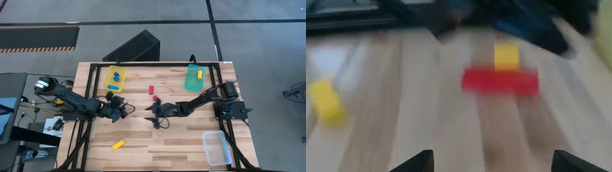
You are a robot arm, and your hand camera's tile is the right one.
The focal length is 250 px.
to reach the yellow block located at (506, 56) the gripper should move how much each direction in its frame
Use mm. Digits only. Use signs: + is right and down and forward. (32, -22, 220)
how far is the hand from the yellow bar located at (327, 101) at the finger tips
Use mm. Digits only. 244
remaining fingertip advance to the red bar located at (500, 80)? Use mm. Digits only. 194
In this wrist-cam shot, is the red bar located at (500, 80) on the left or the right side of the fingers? right
